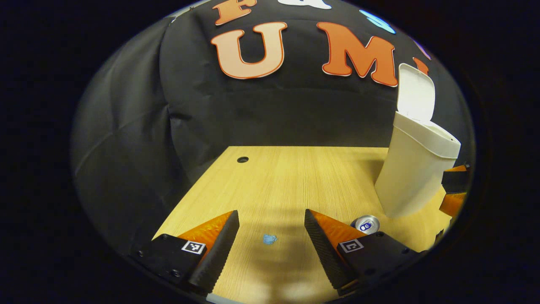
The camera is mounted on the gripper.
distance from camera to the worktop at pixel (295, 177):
0.458 meters
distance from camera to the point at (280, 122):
0.612 meters
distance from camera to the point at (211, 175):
0.498 meters
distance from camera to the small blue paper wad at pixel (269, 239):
0.248 meters
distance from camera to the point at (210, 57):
0.423 meters
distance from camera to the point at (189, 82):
0.488 meters
